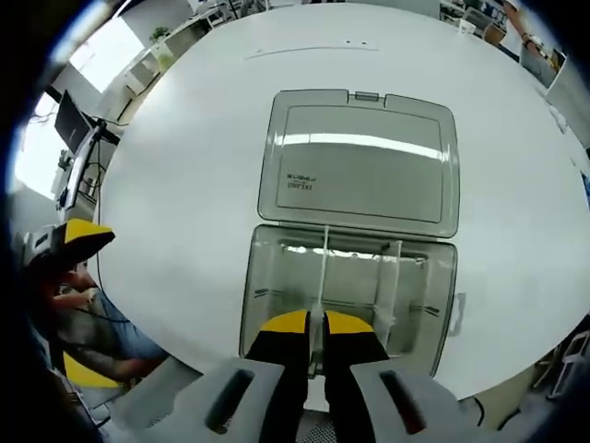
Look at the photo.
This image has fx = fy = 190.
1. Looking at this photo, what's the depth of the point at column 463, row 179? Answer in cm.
17.5
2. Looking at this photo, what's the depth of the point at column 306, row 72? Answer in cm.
25.1
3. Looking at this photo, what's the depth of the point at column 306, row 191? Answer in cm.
15.3
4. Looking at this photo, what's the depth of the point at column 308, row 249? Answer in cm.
18.2
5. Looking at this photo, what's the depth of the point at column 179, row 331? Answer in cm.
18.2
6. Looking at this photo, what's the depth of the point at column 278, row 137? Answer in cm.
15.2
